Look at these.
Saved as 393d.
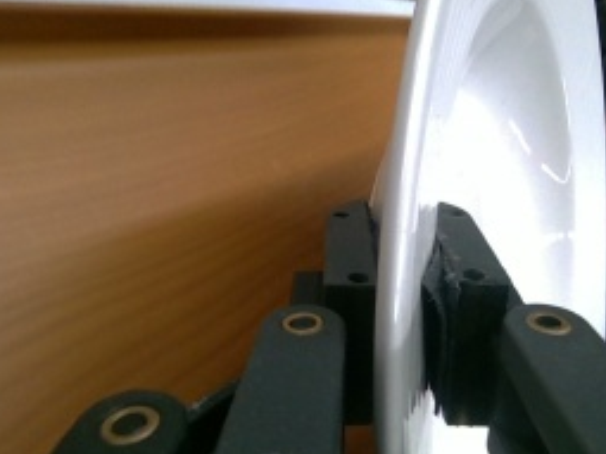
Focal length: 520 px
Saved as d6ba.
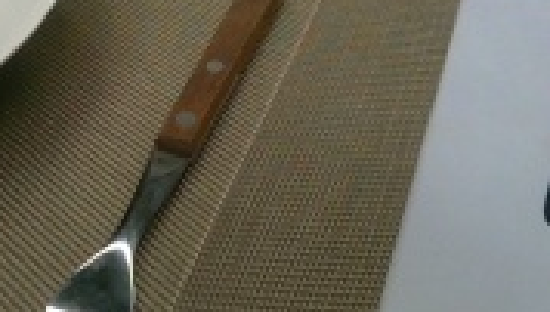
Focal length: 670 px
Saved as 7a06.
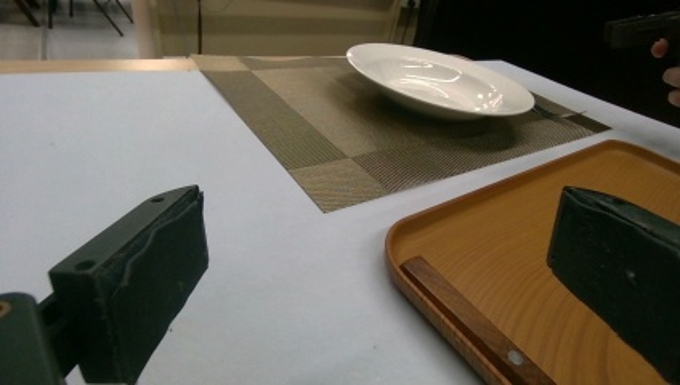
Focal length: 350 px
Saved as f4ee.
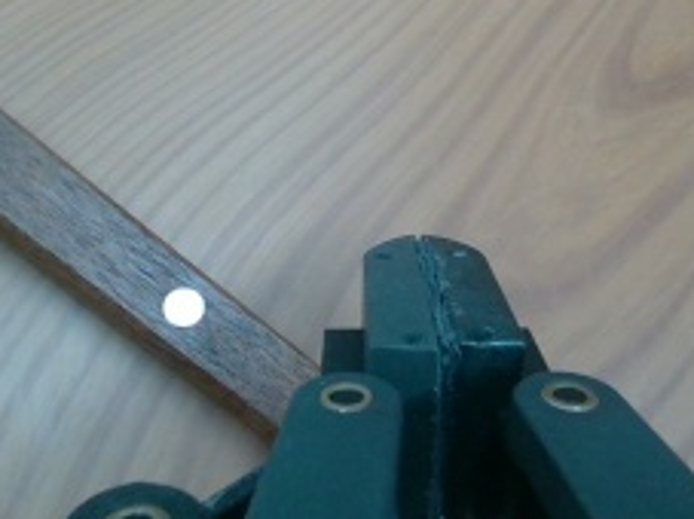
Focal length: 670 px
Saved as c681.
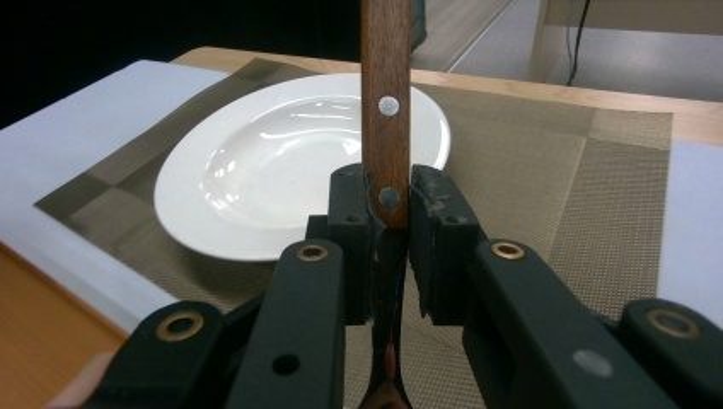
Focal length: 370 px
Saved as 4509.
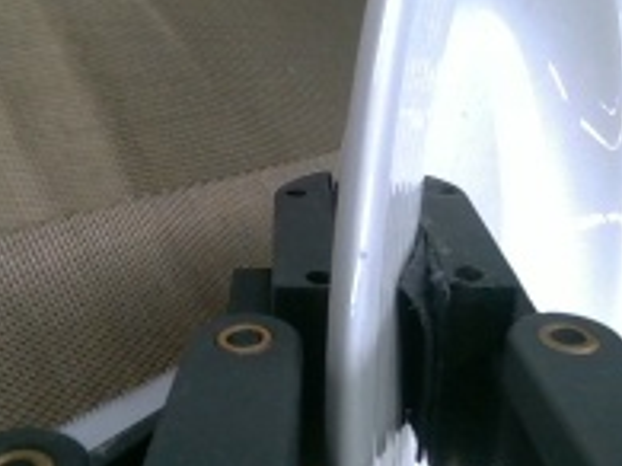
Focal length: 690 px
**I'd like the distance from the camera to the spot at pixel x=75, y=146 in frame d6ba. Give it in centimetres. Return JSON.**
{"estimate_cm": 21.9}

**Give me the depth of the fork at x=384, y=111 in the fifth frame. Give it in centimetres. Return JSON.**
{"estimate_cm": 9.5}

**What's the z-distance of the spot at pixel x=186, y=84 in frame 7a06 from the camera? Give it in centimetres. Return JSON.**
{"estimate_cm": 34.2}

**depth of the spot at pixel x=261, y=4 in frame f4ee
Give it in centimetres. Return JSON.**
{"estimate_cm": 14.0}

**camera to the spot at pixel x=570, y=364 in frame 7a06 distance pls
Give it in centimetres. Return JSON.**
{"estimate_cm": 15.7}

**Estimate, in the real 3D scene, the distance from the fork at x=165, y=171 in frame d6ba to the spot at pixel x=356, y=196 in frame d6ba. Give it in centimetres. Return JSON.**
{"estimate_cm": 6.0}

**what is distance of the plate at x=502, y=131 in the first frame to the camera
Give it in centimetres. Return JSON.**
{"estimate_cm": 17.3}

